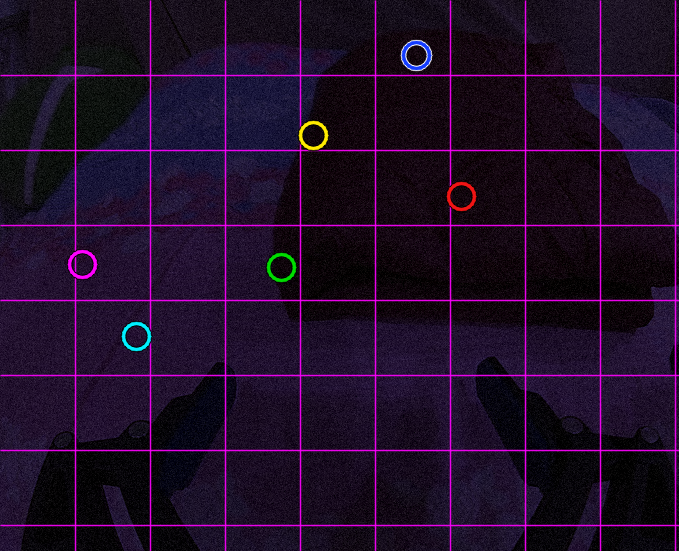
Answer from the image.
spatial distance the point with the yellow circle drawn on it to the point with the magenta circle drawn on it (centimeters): 24.3
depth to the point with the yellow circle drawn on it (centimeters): 16.9
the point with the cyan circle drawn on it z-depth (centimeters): 16.1
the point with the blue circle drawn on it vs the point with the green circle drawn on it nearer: point with the green circle drawn on it
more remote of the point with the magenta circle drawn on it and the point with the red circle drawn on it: point with the magenta circle drawn on it
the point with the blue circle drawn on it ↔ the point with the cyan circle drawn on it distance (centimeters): 28.4
